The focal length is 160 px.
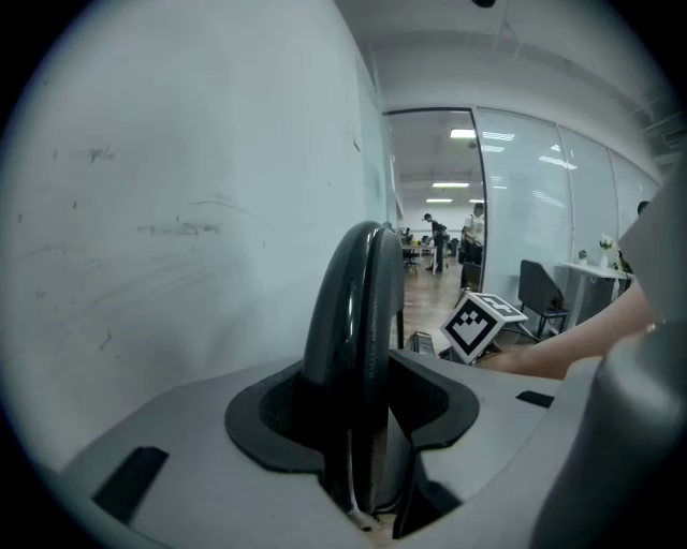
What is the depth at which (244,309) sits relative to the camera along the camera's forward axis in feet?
0.728

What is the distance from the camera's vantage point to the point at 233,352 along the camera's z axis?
198 mm

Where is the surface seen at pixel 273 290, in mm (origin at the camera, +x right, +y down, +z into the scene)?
(-135, 29, 279)

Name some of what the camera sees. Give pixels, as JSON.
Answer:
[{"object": "backrest", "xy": [541, 287]}]

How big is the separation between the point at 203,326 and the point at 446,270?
522.2cm

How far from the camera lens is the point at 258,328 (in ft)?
0.806

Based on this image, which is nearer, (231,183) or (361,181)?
(231,183)

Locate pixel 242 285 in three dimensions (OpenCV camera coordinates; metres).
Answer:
(-0.158, 0.018, 0.219)

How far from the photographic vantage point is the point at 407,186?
425.9 centimetres

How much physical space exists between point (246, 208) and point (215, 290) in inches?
5.08

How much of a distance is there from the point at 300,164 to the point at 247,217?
0.646 ft

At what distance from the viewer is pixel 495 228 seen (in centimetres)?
119.8

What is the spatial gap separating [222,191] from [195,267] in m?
0.108

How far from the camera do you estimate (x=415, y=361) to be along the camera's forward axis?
0.277 ft

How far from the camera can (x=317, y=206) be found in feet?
1.321

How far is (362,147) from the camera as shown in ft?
2.371

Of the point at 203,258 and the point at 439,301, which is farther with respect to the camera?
the point at 439,301
